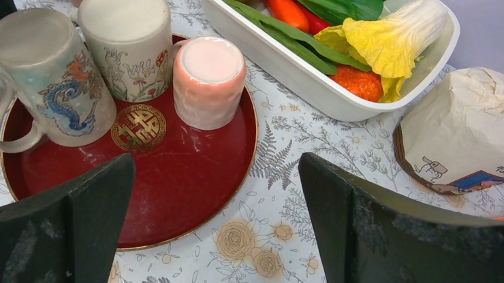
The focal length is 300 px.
Turn this picture through a full turn: is the mug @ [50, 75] then on the right or left of it?
left

To separate the mug from the gripper, is it good advice to move the mug toward the camera image's right?
no

